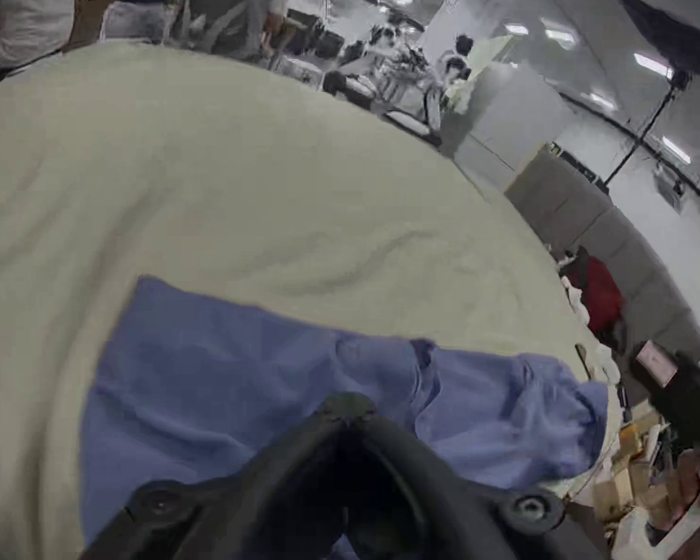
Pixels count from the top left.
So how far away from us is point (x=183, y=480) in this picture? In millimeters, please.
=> 81 millimeters
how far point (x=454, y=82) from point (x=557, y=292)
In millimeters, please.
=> 2713 millimeters
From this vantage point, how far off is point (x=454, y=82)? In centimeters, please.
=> 220 centimeters
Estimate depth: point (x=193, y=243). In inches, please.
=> 7 inches
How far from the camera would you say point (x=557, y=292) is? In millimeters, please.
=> 603 millimeters
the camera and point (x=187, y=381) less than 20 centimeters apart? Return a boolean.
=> true
